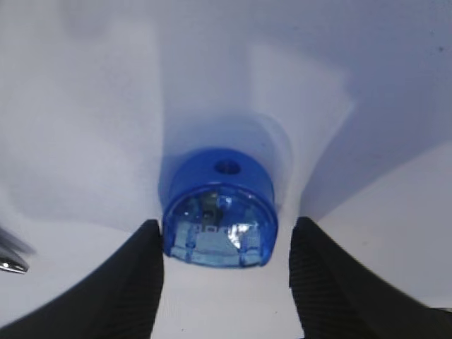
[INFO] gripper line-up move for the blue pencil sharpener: 0.0 in to the left and 0.5 in up.
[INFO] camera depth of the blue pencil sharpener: 4.1 in.
